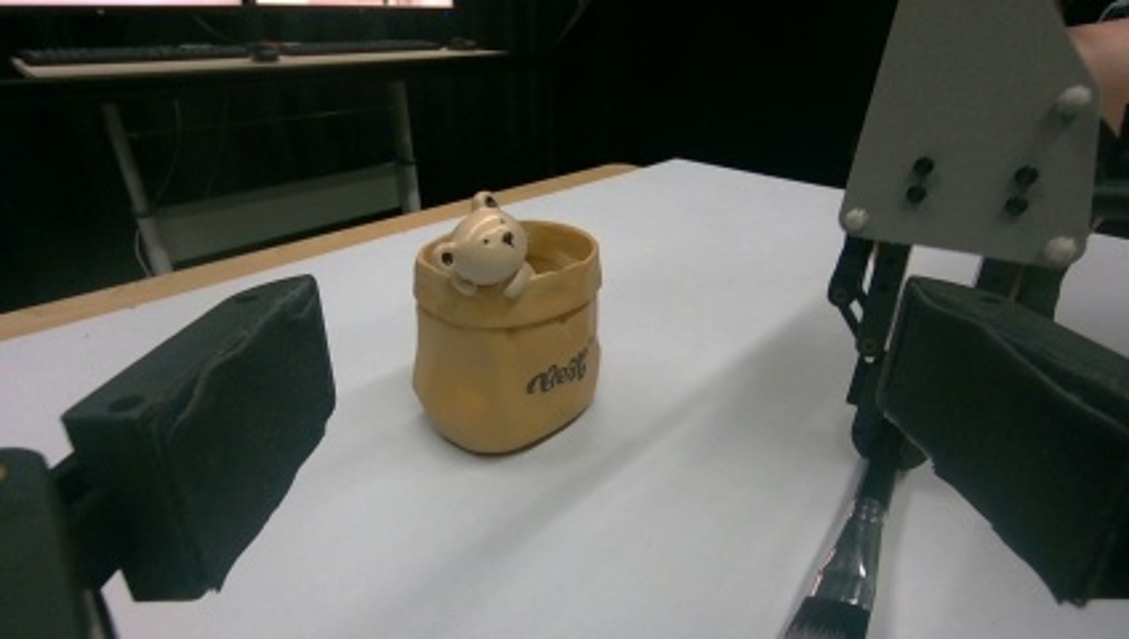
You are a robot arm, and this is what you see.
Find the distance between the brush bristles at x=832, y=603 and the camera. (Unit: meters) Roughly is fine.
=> 0.17 meters
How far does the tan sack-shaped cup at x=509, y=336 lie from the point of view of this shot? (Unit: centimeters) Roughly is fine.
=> 22 centimeters
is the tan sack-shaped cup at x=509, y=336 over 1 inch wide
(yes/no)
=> yes
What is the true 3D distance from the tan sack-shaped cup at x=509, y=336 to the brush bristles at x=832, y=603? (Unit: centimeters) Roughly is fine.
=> 14 centimeters
